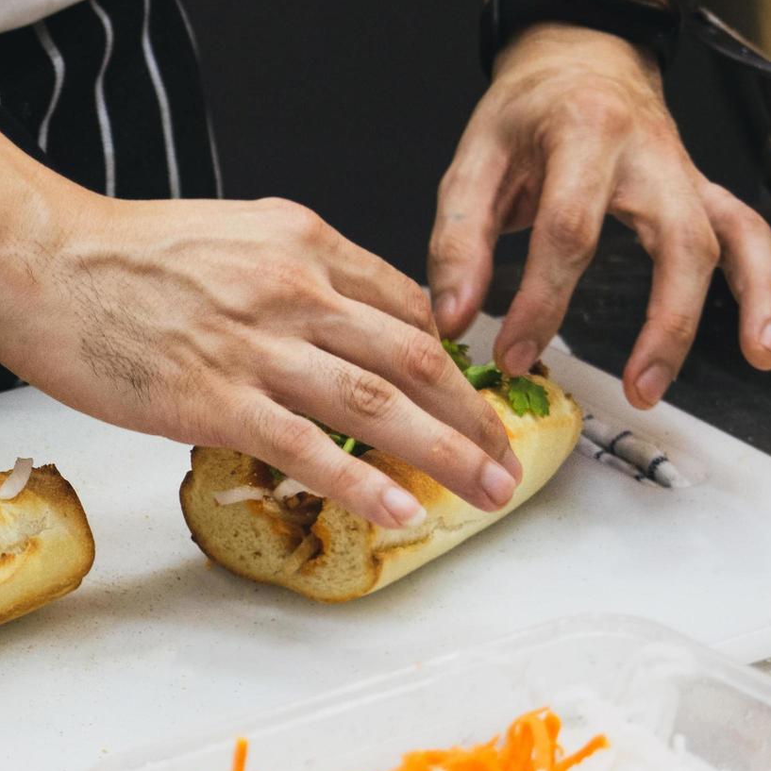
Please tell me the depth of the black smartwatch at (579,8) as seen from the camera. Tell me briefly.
It's roughly 81.1 centimeters from the lens.

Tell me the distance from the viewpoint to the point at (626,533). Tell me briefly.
Approximately 74.5 centimeters.

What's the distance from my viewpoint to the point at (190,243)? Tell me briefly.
Around 64.2 centimeters.

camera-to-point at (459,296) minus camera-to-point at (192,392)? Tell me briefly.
The point at (459,296) is 13.1 centimeters farther back.

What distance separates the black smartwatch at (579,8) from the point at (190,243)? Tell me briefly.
They're about 24.2 centimeters apart.

